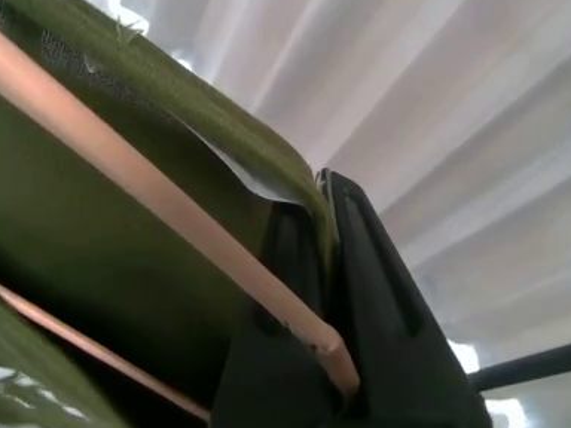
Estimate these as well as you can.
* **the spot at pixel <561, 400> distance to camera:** 128 cm.
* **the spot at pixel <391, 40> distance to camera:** 103 cm.
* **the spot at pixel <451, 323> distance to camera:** 137 cm.
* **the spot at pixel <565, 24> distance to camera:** 83 cm.
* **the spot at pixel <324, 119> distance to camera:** 127 cm.
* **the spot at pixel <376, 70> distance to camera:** 110 cm.
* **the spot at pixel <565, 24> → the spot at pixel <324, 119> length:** 59 cm.
